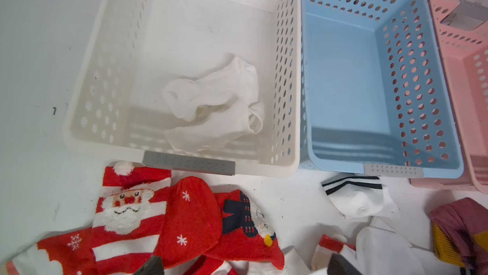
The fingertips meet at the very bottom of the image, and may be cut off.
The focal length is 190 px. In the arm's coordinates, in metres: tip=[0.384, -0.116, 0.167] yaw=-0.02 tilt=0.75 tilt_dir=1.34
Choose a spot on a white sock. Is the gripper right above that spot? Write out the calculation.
White sock: at (218, 89)
Spot straight below the gripper: (224, 235)
Offset right in the picture: about -0.013 m
Offset up in the picture: about 0.164 m
Picture right, in the arm's axes = (cos(yaw), sin(yaw)) = (cos(-0.02), sin(-0.02)) = (1.000, -0.020)
Picture up, in the arm's axes = (-sin(yaw), cos(yaw)) = (0.020, 1.000)
Move = offset right * picture right + offset up * picture up = -0.013 * (1.000, -0.020) + 0.164 * (0.020, 1.000) = (-0.010, 0.164) m
New position = tip + move = (0.384, -0.116) + (-0.010, 0.164) = (0.374, 0.048) m
Length of the move = sqrt((-0.010)^2 + 0.164^2) = 0.164 m
Lined up (within 0.02 m)? 0.164 >= 0.02, so no
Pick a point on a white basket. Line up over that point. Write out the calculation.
White basket: at (76, 130)
Spot straight below the gripper: (224, 235)
Offset right in the picture: about -0.133 m
Offset up in the picture: about 0.087 m
Picture right, in the arm's axes = (cos(yaw), sin(yaw)) = (cos(-0.02), sin(-0.02)) = (1.000, -0.020)
Picture up, in the arm's axes = (-sin(yaw), cos(yaw)) = (0.020, 1.000)
Move = offset right * picture right + offset up * picture up = -0.133 * (1.000, -0.020) + 0.087 * (0.020, 1.000) = (-0.131, 0.090) m
New position = tip + move = (0.384, -0.116) + (-0.131, 0.090) = (0.253, -0.026) m
Length of the move = sqrt((-0.131)^2 + 0.090^2) = 0.159 m
Lined up before moving (within 0.02 m)? 0.159 >= 0.02, so no
